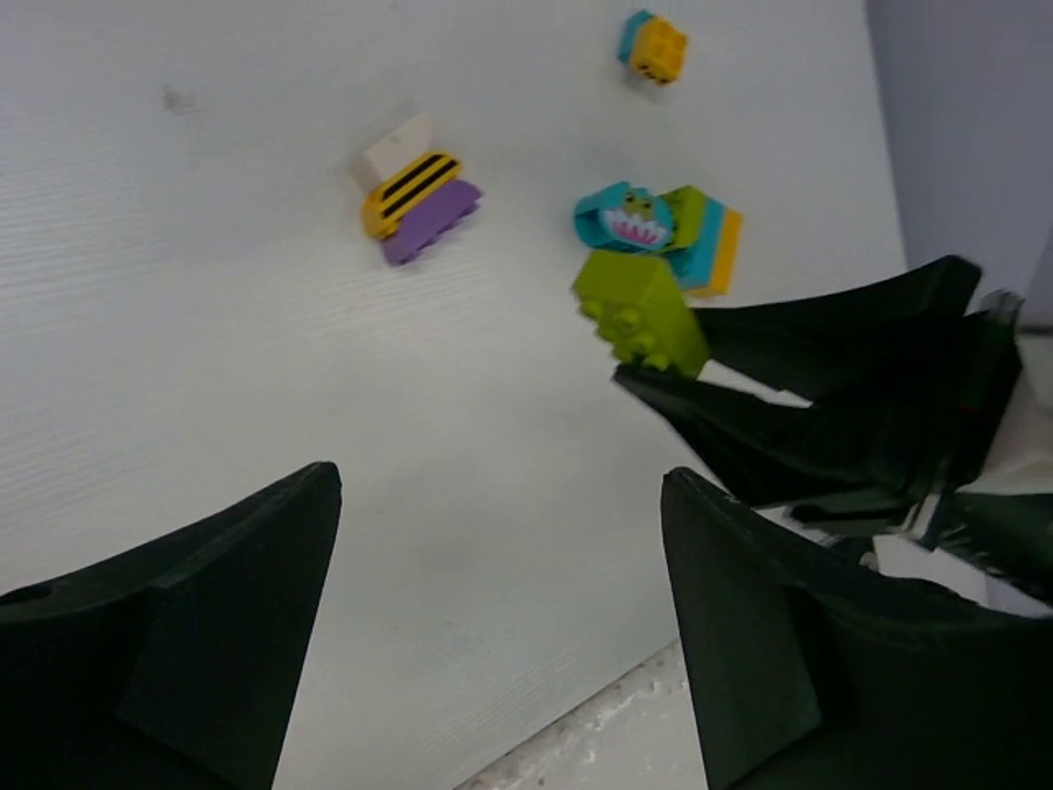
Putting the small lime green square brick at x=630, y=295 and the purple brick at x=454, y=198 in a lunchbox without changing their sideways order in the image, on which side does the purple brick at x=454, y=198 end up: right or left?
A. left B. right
A
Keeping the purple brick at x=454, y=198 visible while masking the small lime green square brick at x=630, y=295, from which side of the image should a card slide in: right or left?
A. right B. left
A
